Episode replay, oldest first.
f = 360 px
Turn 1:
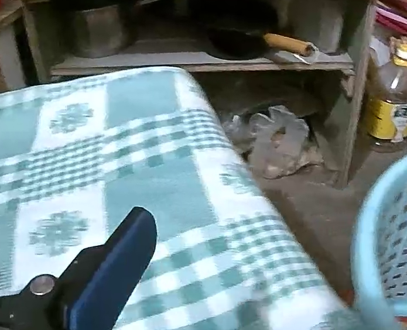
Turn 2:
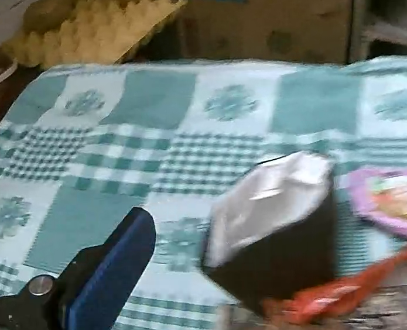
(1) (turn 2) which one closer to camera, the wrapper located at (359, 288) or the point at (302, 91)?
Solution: the wrapper located at (359, 288)
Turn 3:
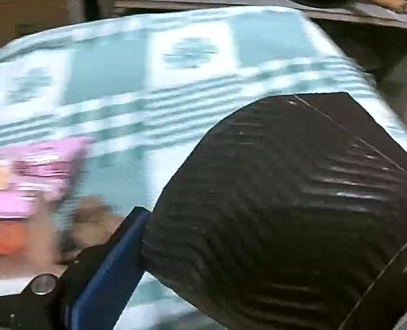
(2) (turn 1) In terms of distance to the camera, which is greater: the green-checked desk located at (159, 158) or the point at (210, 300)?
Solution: the green-checked desk located at (159, 158)
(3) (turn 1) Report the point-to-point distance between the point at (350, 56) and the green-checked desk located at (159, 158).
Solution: 23.3 inches
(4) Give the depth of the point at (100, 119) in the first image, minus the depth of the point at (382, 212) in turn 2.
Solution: 5.9 inches
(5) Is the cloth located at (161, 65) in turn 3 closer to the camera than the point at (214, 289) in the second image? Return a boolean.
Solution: false
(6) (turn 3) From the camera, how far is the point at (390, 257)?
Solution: 2.6 inches
